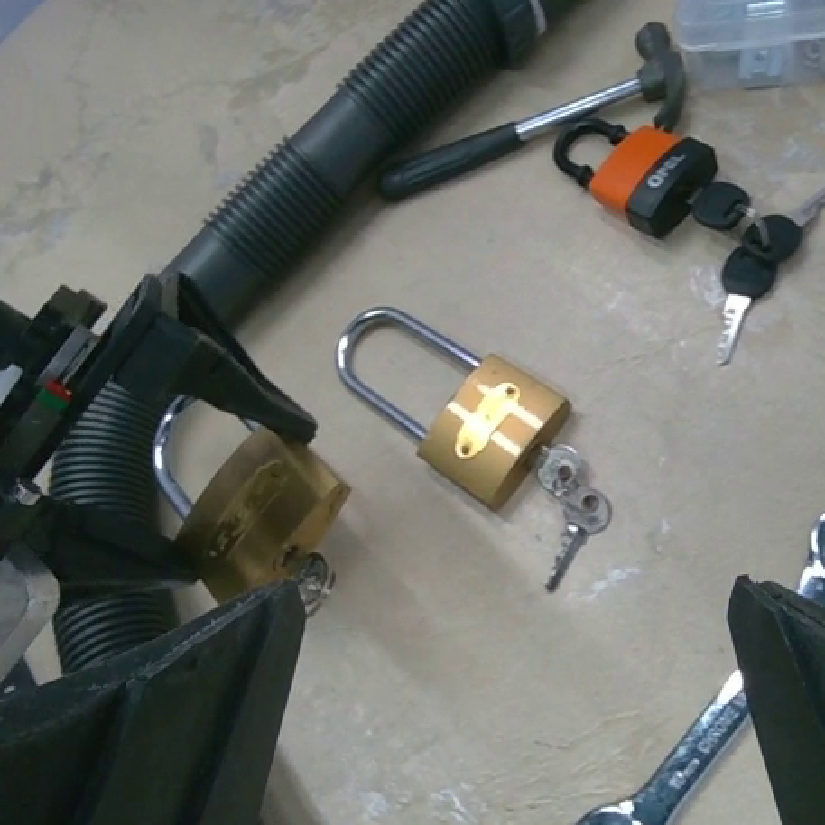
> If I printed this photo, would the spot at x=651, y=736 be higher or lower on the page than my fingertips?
lower
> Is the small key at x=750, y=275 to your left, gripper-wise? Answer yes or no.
no
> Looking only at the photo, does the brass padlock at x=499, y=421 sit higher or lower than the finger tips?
higher
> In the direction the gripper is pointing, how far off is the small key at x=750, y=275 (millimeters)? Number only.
206
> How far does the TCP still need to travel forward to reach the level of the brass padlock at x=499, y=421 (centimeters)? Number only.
16.5
